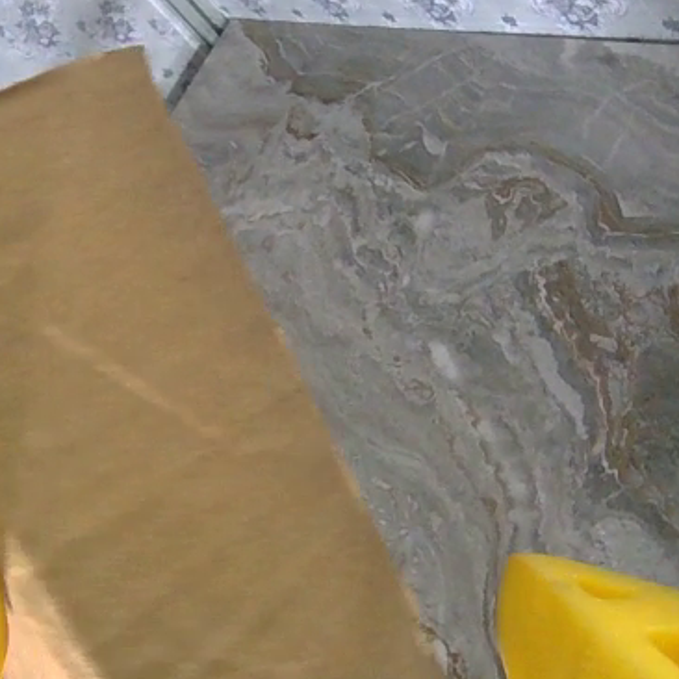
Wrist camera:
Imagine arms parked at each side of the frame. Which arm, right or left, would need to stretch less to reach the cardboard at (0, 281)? left
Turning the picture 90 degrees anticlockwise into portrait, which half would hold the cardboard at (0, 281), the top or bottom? bottom
